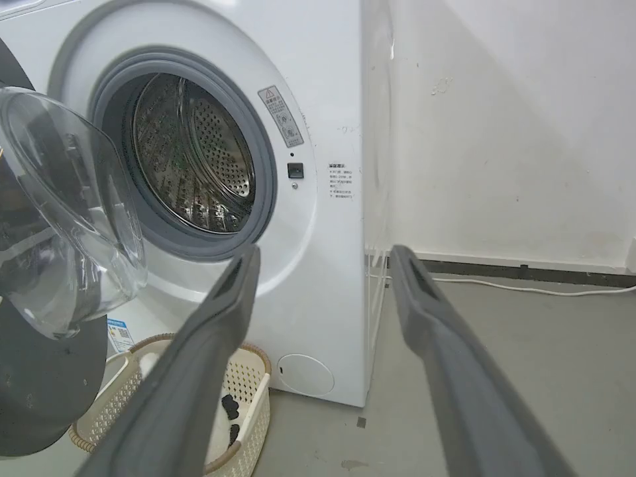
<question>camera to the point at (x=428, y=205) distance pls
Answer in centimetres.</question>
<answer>94.6 cm or so.</answer>
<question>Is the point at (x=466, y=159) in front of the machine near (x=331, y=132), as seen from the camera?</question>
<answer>No</answer>
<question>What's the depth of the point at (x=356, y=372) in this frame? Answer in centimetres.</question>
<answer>Roughly 57.7 cm.</answer>
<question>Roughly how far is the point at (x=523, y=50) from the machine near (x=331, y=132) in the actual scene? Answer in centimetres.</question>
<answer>That's roughly 63.2 cm.</answer>
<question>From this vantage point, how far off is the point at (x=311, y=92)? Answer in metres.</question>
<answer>Close to 0.383 m.</answer>
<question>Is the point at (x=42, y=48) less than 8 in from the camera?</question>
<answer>No</answer>
